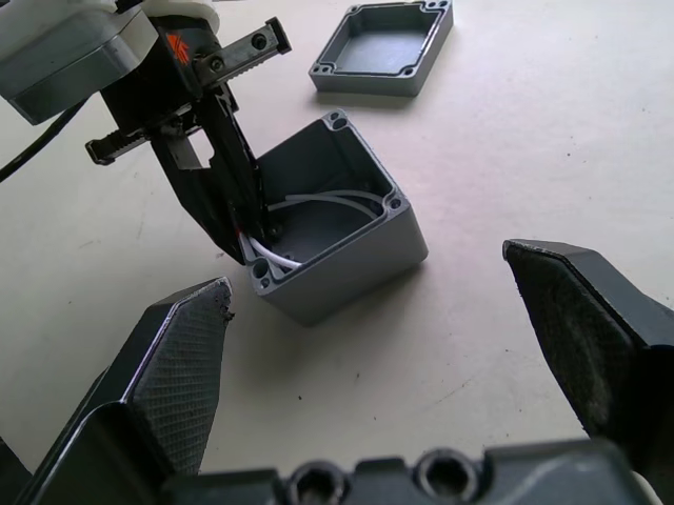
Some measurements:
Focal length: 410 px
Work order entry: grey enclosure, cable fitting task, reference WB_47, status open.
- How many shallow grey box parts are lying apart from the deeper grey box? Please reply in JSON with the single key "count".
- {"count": 1}
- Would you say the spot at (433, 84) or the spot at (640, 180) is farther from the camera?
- The spot at (433, 84)
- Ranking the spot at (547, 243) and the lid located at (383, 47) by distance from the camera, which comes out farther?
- The lid located at (383, 47)
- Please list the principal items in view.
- Robotic grippers, open grey box, pale cables, shallow grey box part, light surface
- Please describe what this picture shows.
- A robotic gripper reaches into an open grey box containing pale cables on a light surface, with a shallow grey box part lying nearby and the dark jaws of another gripper in the foreground.
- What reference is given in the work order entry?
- WB_47
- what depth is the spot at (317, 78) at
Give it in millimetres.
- 277 mm
